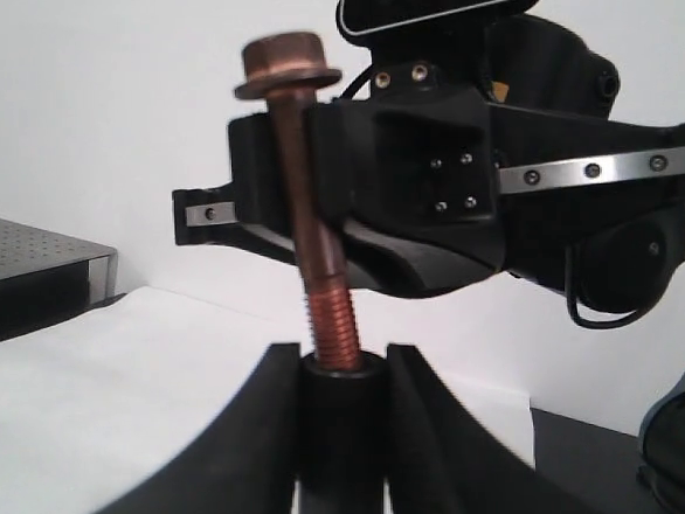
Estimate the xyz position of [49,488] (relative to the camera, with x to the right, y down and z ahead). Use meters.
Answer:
(-0.219, 0.173, 0.441)

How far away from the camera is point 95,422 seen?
524 mm

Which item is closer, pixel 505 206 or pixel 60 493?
pixel 505 206

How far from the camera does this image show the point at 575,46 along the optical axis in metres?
0.182

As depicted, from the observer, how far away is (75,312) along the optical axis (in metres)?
0.753

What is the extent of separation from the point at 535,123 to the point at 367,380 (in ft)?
0.285

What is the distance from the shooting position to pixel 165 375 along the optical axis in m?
0.618

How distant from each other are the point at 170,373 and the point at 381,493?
55.8 centimetres

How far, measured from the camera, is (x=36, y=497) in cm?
43.2

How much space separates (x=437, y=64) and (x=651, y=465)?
1.210 feet

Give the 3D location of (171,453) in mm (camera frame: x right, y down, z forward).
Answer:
(-147, 168, 504)

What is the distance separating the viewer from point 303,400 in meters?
0.105

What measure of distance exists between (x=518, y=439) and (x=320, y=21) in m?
0.532

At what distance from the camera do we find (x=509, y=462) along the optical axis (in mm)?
77

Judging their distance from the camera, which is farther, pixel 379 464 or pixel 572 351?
pixel 572 351

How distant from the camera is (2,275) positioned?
2.189ft

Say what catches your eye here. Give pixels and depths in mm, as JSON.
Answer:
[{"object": "black sleeve", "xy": [338, 445], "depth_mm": 102}, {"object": "copper bolt", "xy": [303, 224], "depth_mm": 106}]

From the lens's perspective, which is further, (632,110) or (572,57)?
(632,110)
